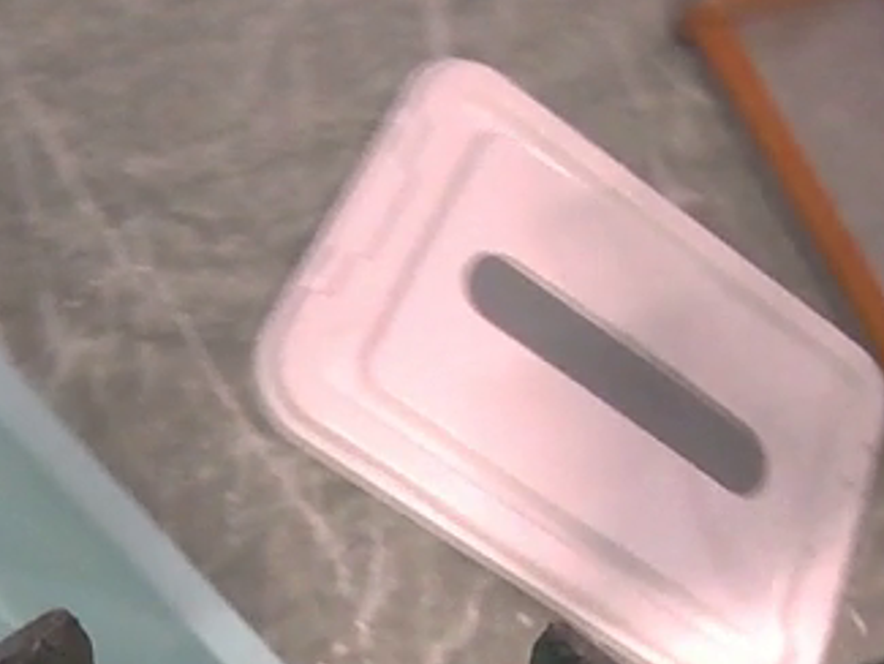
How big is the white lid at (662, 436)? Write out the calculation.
Actual size ≈ 28.7 cm
Edges: (333, 214), (847, 562)
Size in the image = sqrt((847 - 333)^2 + (562 - 214)^2) = 621 px
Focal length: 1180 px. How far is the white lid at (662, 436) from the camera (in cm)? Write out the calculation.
Distance = focal length * actual size / size in the image = 1180 * 28.7 / 621 = 54.5 cm
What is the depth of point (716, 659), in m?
0.505
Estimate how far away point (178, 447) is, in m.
0.447
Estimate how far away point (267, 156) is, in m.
0.499
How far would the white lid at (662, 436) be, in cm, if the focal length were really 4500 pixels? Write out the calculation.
Distance = focal length * actual size / size in the image = 4500 * 28.7 / 621 = 208.0 cm
